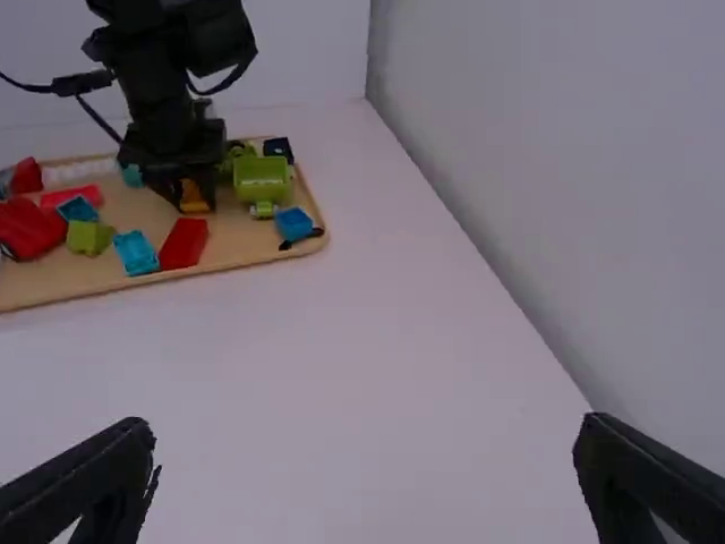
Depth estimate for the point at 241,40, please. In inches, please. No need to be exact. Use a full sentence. From the viewpoint of this photo, the point at 241,40 is 16in away.
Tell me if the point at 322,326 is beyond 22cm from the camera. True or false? true
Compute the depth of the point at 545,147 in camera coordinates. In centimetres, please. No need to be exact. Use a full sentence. Measured from the camera, the point at 545,147 is 43cm away.
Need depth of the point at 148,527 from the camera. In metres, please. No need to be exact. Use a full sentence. The point at 148,527 sits 0.30m from the camera.
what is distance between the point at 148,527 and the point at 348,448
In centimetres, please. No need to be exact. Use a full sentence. The segment joining the point at 148,527 and the point at 348,448 has a length of 15cm.
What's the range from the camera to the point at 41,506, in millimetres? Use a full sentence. The z-distance from the camera to the point at 41,506 is 64mm.
